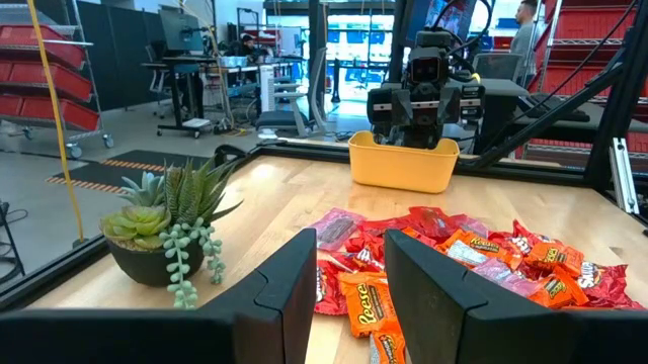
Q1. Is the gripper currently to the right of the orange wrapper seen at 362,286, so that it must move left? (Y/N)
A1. N.

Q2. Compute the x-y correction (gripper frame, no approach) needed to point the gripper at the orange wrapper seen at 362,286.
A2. Move the gripper 2.4 centimetres to the right and 14.3 centimetres down.

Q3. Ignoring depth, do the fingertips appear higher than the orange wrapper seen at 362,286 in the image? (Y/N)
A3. Y.

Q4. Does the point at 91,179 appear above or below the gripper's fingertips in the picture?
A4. In the picture, the point at 91,179 is above the gripper's fingertips.

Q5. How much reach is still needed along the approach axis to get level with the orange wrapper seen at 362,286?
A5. Around 16.5 centimetres to go.

